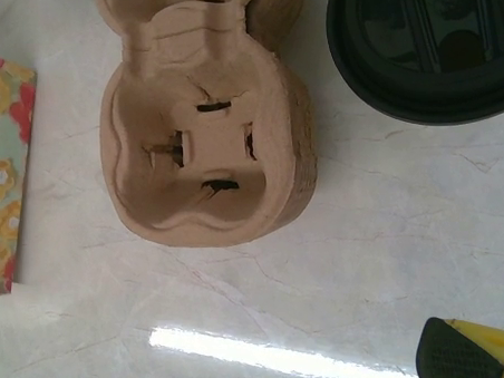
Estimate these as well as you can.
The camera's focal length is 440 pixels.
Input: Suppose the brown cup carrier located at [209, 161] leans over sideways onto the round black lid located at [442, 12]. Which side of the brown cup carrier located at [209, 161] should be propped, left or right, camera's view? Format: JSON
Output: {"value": "right"}
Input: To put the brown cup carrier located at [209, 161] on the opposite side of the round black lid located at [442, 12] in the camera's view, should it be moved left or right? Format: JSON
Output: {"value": "right"}
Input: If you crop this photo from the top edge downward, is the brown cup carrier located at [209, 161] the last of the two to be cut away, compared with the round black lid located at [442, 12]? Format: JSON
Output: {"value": "yes"}
